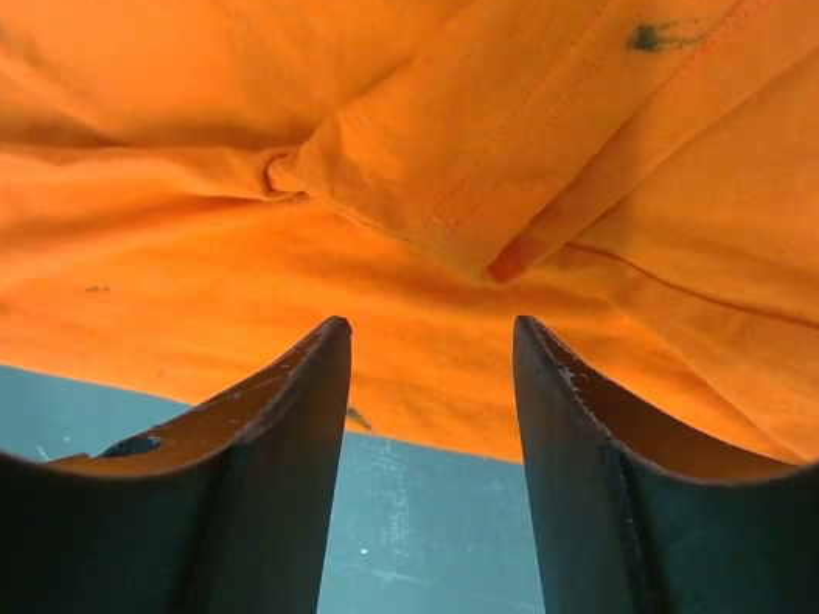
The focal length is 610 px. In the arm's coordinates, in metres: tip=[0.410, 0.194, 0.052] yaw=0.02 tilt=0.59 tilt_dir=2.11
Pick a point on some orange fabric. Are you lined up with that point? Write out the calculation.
Orange fabric: at (623, 104)
Where the gripper would land: (463, 281)
Gap right in the picture ≈ 0.039 m
Gap up in the picture ≈ 0.052 m
Picture right, in the arm's axes = (cos(yaw), sin(yaw)) = (cos(0.02), sin(0.02)) = (1.000, 0.020)
Picture up, in the arm's axes = (-sin(yaw), cos(yaw)) = (-0.020, 1.000)
Move = gap right * picture right + gap up * picture up = 0.039 * (1.000, 0.020) + 0.052 * (-0.020, 1.000) = (0.038, 0.053) m
Target = tip + move = (0.410, 0.194) + (0.038, 0.053) = (0.448, 0.247) m
Distance to move = sqrt(0.038^2 + 0.053^2) = 0.065 m
Lined up (within 0.02 m)? 0.065 >= 0.02, so no
